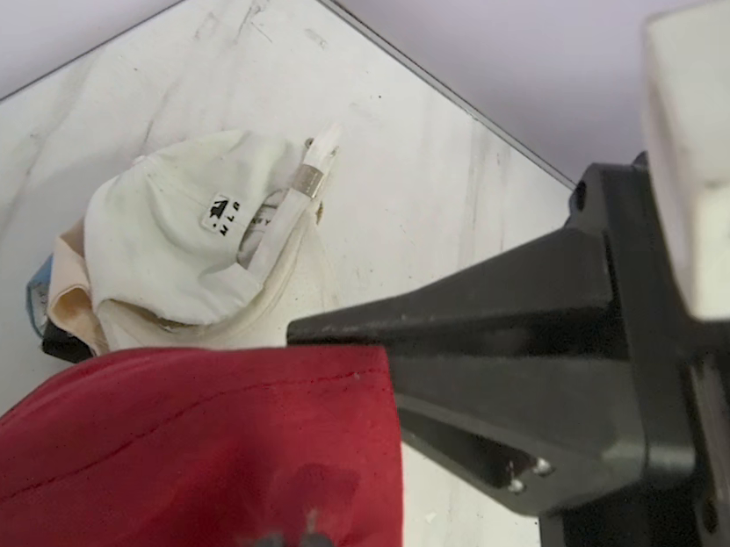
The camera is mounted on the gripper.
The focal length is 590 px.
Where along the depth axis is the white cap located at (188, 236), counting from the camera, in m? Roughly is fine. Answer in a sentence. Along the camera's viewing axis, the white cap located at (188, 236) is 0.45 meters out.
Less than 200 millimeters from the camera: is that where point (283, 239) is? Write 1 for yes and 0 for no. 0
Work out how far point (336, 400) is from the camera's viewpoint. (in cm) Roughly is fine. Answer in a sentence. The distance between the lens and point (336, 400) is 13 centimeters.
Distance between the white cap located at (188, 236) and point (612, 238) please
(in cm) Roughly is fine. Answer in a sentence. The real-world distance between the white cap located at (188, 236) and point (612, 238) is approximately 36 centimeters.
